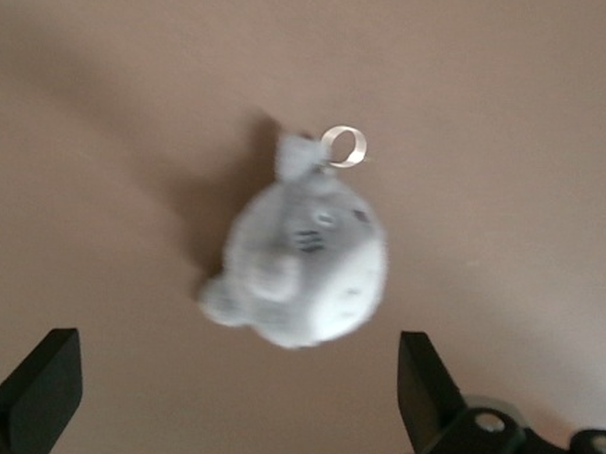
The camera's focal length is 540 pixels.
<question>How far off is the grey plush toy seen at 304,273 from the fingertips in each gripper direction in inches? Digits only. Positive means right and down and forward.</question>
<answer>(+1.0, +0.0, +3.5)</answer>
